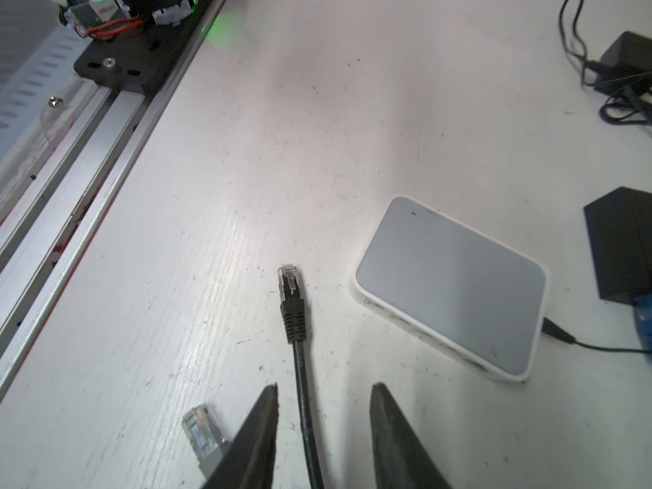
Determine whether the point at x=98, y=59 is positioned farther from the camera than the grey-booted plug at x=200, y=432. yes
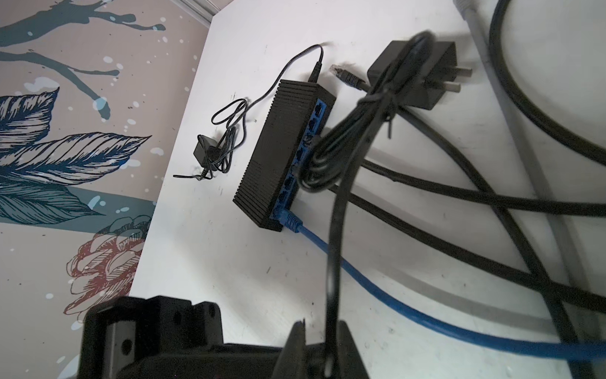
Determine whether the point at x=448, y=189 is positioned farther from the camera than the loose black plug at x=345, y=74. no
